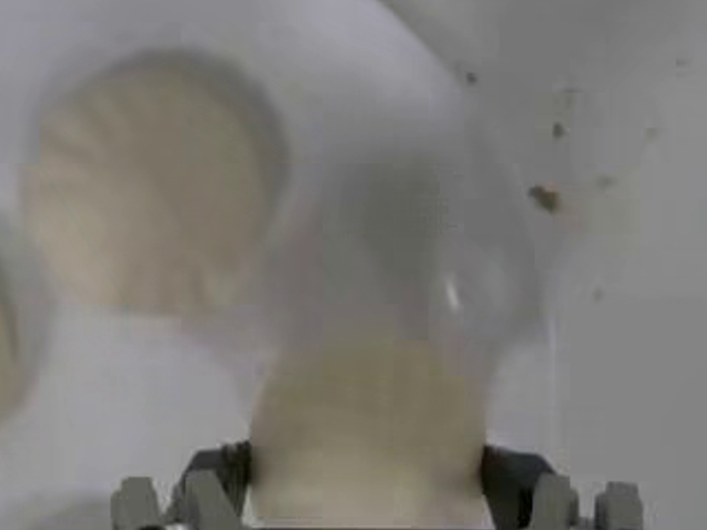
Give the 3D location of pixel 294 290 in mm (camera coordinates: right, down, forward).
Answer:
(-22, 10, 270)

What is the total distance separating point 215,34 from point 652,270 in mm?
212

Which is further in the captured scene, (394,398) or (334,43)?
(334,43)

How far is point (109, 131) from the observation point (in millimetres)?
247

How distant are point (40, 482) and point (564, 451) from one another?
211 millimetres

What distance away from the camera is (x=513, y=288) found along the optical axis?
0.282 meters

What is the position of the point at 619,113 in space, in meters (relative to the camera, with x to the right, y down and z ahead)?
(0.116, -0.066, 0.321)

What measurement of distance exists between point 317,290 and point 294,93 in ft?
0.237

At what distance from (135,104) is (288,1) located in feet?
0.210

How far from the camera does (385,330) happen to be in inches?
10.97

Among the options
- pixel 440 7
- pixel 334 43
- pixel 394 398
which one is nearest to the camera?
pixel 394 398

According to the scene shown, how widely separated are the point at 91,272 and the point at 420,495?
0.438 ft

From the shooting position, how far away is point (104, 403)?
0.250 metres

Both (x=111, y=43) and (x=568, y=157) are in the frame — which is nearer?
(x=111, y=43)

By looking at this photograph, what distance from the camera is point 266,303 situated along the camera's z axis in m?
0.267

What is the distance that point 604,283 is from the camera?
319mm

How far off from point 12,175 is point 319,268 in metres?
0.111

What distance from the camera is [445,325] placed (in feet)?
0.926

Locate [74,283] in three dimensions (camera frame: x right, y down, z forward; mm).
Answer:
(-97, 7, 246)

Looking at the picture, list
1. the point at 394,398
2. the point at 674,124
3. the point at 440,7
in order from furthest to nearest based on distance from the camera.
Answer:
the point at 674,124, the point at 440,7, the point at 394,398

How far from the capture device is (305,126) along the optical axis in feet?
0.871

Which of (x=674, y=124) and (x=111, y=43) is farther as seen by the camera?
(x=674, y=124)

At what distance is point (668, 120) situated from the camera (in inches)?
12.95
